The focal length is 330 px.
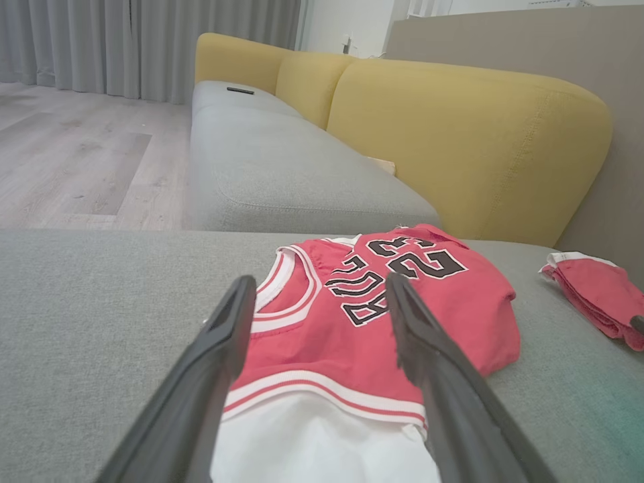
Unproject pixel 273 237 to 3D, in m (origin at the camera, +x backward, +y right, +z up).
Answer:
(-0.436, -0.065, 0.005)

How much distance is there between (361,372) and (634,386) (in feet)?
0.952

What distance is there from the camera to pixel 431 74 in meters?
1.009

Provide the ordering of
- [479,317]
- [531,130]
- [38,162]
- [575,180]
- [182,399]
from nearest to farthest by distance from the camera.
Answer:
[182,399] < [479,317] < [531,130] < [575,180] < [38,162]

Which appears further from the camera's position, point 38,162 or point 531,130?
point 38,162

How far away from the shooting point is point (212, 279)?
0.314m

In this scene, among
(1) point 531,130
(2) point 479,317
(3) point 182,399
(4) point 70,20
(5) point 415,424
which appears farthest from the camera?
(4) point 70,20

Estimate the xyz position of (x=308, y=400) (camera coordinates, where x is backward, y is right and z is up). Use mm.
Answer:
(-202, -9, -100)

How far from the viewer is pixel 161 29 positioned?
300.8cm

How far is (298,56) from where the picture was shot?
2251 mm

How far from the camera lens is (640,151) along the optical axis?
737mm

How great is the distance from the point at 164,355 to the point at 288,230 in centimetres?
44.1

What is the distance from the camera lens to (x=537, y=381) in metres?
0.277

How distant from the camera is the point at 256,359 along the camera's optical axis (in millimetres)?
225

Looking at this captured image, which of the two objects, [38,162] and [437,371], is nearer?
[437,371]

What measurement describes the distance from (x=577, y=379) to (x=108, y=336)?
0.400 meters

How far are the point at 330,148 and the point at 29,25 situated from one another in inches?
132.33

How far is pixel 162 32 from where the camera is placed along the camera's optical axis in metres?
3.020

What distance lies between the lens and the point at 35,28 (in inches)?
105.21

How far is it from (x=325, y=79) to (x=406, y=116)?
0.812 m

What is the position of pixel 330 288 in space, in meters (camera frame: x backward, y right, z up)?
(-0.303, 0.008, -0.043)

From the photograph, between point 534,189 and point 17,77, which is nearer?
point 534,189

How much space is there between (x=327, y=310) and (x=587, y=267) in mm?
382
